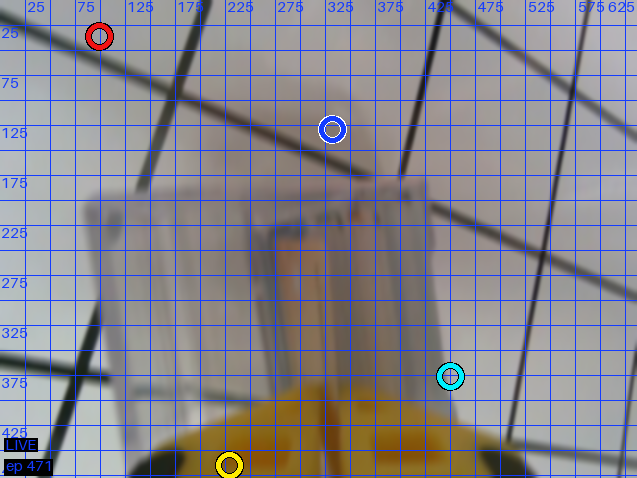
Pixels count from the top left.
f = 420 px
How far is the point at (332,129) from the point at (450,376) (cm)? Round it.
13 centimetres
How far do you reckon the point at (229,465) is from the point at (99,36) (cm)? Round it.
14 centimetres
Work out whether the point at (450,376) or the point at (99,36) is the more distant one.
the point at (450,376)
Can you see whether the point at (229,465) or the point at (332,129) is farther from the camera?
the point at (332,129)
